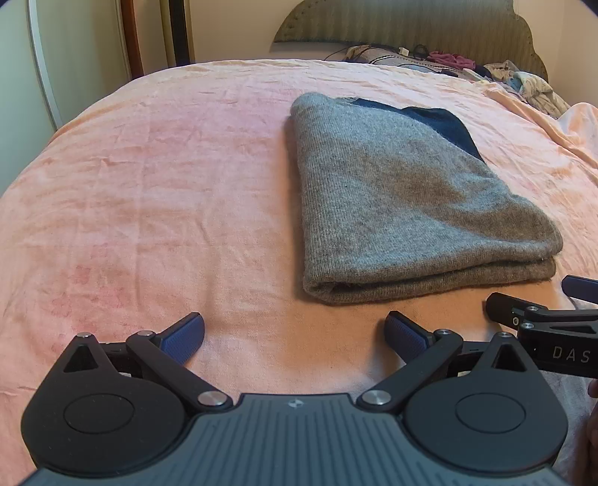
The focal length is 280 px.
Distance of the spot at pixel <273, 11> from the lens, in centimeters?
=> about 100.1 cm
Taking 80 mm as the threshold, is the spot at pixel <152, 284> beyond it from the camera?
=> yes
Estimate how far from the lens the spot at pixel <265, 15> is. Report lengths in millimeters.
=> about 1015 mm
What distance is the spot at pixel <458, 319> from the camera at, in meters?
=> about 0.144 m
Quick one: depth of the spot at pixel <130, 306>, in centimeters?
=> about 14.4 cm
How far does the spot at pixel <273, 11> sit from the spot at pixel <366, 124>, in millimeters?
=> about 1324 mm
